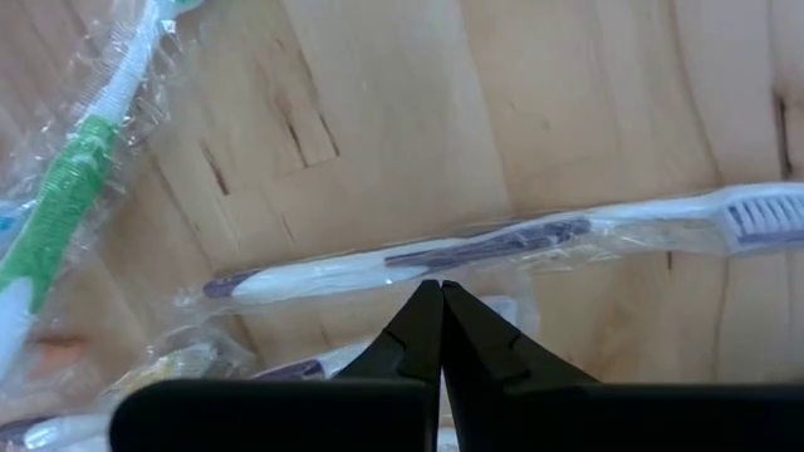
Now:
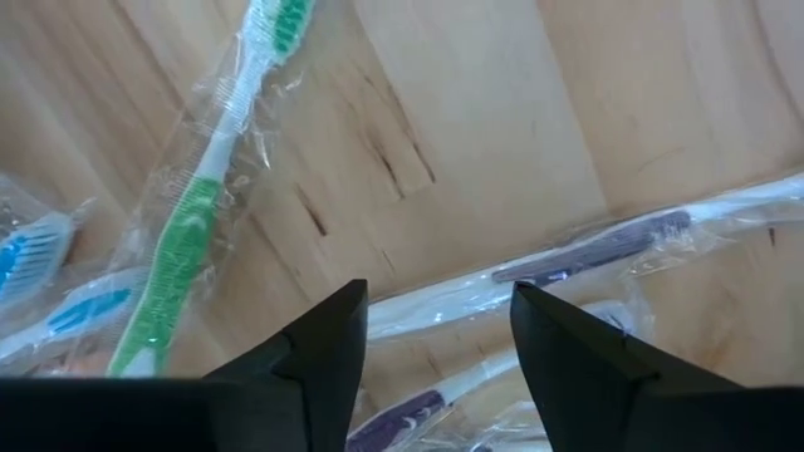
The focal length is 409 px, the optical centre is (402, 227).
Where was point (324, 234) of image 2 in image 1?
[226, 193]
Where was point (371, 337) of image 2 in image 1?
[262, 303]
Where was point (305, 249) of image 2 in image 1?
[205, 204]
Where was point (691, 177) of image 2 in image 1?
[596, 187]
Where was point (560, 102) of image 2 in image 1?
[473, 92]
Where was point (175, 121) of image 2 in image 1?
[75, 50]
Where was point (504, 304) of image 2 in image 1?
[401, 289]
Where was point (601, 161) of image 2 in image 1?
[508, 157]
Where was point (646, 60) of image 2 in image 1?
[562, 62]
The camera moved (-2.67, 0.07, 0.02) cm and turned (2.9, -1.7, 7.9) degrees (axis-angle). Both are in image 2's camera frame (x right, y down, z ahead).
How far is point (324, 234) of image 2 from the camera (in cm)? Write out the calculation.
Match in image 1: (226, 193)
Lens distortion: small
With the camera's turn undone = (226, 193) rotated by (-2.9, 1.7, -7.9) degrees = (239, 237)
Disparity in x = 239 - 324 = -85 px
Pixels from centre = 239 - 402 = -163 px
Depth = (focal length * move right - pixels from centre * move ahead) / disparity = (409 * (-2.67) - (-163) * 0.02) / (-85) = (-1092.03 - (-3.26)) / (-85) = -1088.77 / (-85) = 12.8 cm
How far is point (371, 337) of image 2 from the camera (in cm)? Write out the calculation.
Match in image 1: (262, 303)
Lens distortion: small
With the camera's turn undone = (262, 303) rotated by (-2.9, 1.7, -7.9) degrees = (287, 342)
Disparity in x = 287 - 371 = -84 px
Pixels from centre = 287 - 402 = -115 px
Depth = (focal length * move right - pixels from centre * move ahead) / disparity = (409 * (-2.67) - (-115) * 0.02) / (-84) = (-1092.03 - (-2.3)) / (-84) = -1089.73 / (-84) = 13.0 cm
